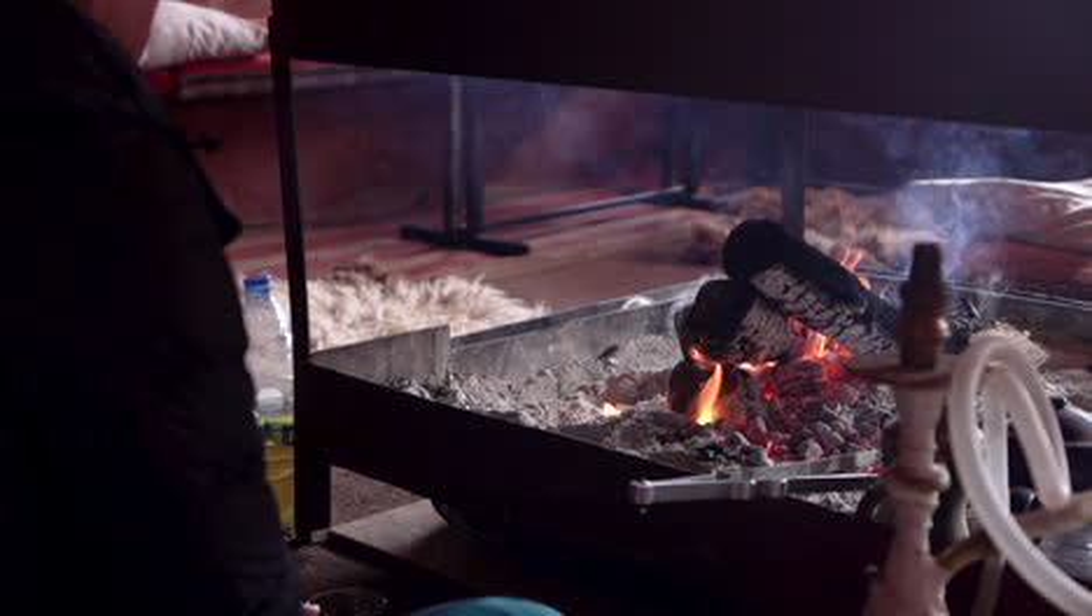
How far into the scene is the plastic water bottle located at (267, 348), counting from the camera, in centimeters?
296 cm
